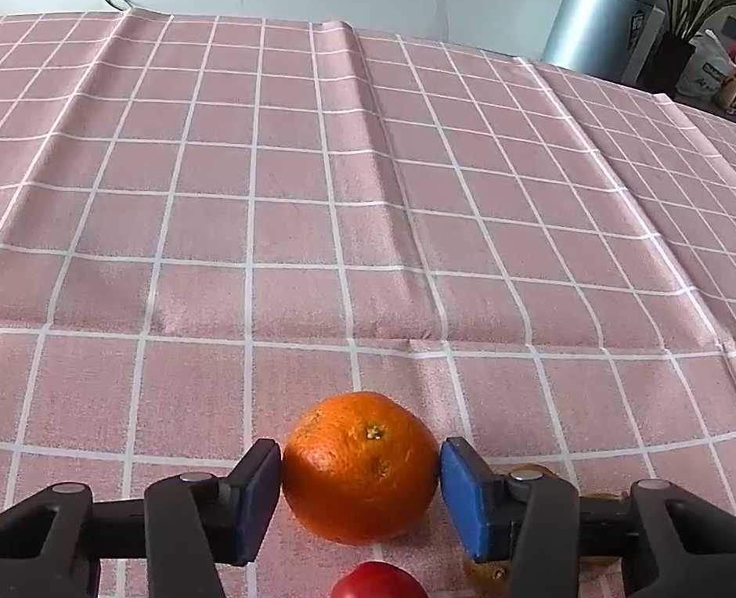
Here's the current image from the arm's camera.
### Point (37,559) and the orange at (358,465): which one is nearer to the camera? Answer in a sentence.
For point (37,559) versus the orange at (358,465), closer to the camera is point (37,559).

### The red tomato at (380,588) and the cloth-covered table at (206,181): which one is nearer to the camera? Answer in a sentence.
For the red tomato at (380,588) versus the cloth-covered table at (206,181), closer to the camera is the red tomato.

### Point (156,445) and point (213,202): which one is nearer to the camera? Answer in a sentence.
For point (156,445) versus point (213,202), closer to the camera is point (156,445).

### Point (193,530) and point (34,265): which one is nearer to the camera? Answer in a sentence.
For point (193,530) versus point (34,265), closer to the camera is point (193,530).

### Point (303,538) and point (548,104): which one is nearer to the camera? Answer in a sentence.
For point (303,538) versus point (548,104), closer to the camera is point (303,538).

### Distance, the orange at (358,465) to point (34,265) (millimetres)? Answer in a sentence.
The segment joining the orange at (358,465) and point (34,265) has a length of 163 millimeters.

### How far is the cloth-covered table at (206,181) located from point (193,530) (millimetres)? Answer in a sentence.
A straight line from the cloth-covered table at (206,181) to point (193,530) would be 222 millimeters long.

